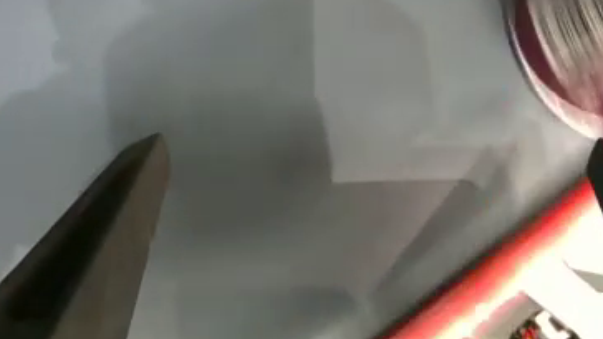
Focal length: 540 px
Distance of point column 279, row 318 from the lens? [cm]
13.7
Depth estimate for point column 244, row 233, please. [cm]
14.1
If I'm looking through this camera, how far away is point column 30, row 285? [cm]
8.6
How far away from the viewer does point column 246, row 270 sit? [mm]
139
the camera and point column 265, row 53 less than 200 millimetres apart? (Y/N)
Y.
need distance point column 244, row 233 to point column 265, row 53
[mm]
48
